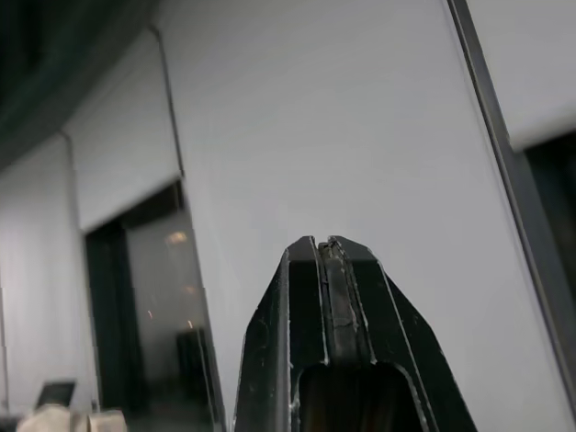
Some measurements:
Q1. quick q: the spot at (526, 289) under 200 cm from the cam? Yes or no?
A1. Yes.

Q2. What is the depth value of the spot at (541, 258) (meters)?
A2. That's 0.736 m.

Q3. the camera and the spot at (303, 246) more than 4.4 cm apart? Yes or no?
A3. Yes.

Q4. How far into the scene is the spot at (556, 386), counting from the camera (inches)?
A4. The spot at (556, 386) sits about 28.7 in away.

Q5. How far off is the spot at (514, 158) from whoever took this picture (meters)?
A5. About 0.770 m from the camera.

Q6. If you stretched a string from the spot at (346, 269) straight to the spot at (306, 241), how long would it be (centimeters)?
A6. approx 2.1 cm

